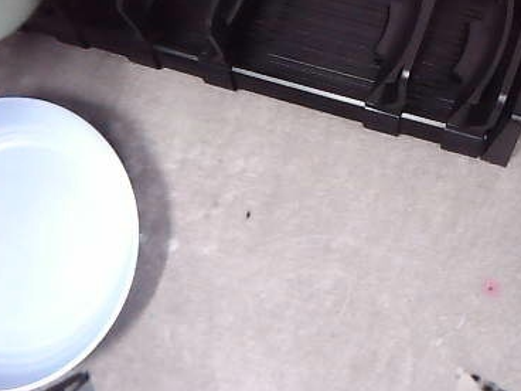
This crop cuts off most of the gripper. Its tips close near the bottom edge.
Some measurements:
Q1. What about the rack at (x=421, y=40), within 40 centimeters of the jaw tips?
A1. Yes

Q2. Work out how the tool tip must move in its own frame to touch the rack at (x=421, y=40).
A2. 7.6 centimeters to the right / 6.0 centimeters up / 27.0 centimeters forward

